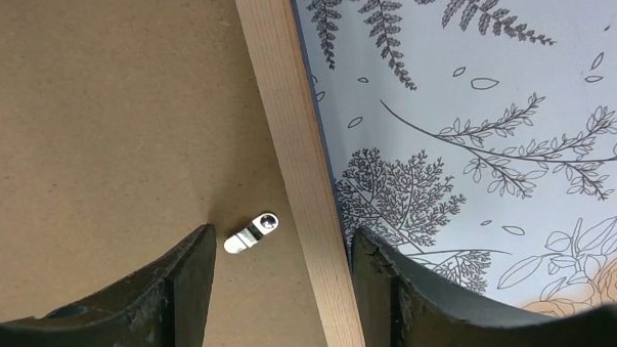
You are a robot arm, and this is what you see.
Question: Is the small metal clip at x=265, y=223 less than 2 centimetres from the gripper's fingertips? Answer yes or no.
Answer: yes

